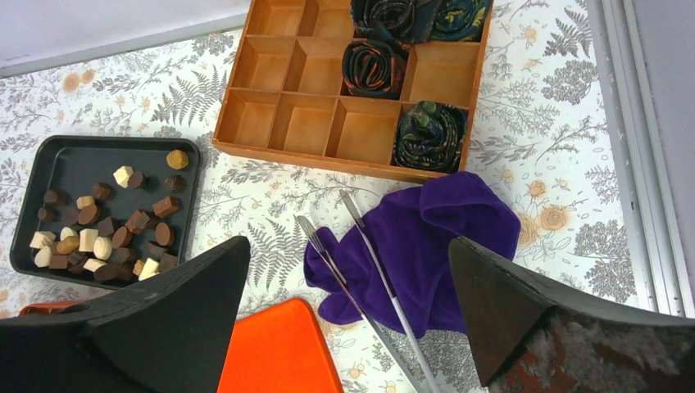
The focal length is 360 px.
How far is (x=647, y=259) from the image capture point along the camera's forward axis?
38.7 centimetres

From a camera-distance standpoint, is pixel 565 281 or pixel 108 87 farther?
pixel 108 87

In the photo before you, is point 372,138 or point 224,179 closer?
point 372,138

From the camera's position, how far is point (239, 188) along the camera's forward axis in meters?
0.530

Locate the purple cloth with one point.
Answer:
(442, 238)

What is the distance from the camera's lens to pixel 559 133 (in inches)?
16.98

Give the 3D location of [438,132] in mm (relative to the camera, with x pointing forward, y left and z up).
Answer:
(399, -98, 77)

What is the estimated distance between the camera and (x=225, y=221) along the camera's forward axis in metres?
0.526

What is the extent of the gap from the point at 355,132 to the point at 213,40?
12.33 inches

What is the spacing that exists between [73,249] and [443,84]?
0.622 meters

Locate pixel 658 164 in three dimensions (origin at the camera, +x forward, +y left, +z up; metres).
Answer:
(0.407, -0.358, 0.042)

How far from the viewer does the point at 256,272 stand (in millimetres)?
499

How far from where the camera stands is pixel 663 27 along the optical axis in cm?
41.5

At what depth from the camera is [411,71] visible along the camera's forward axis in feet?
1.508

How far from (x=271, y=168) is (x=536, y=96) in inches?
14.55

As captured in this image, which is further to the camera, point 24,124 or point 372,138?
point 24,124

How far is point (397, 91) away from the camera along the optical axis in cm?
43.3

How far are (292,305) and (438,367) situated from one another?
19.6 centimetres
